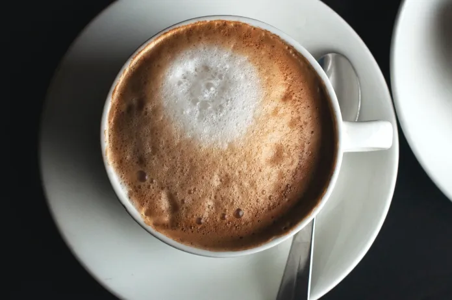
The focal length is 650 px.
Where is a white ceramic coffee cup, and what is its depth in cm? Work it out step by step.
Pixel: (345, 140)
Endpoints: (106, 163), (389, 122)
Size in the image = √((389 − 106)² + (163 − 122)²) = 286 px
Actual size ≈ 11.5 cm
Distance = focal length × actual size / size in the image = 650 × 11.5 / 286 = 26.1 cm
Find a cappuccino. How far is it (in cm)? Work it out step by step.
Pixel: (221, 135)
Endpoints: (147, 45), (295, 225)
Size in the image = √((295 − 147)² + (225 − 45)²) = 233 px
Actual size ≈ 9.2 cm
Distance = focal length × actual size / size in the image = 650 × 9.2 / 233 = 25.7 cm
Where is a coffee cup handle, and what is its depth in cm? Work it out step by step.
Pixel: (367, 136)
Endpoints: (343, 137), (392, 134)
Size in the image = √((392 − 343)² + (137 − 134)²) = 49 px
Actual size ≈ 2.0 cm
Distance = focal length × actual size / size in the image = 650 × 2.0 / 49 = 26.5 cm
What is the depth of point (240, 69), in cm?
25.7
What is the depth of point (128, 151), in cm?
25.8
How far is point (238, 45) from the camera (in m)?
0.260
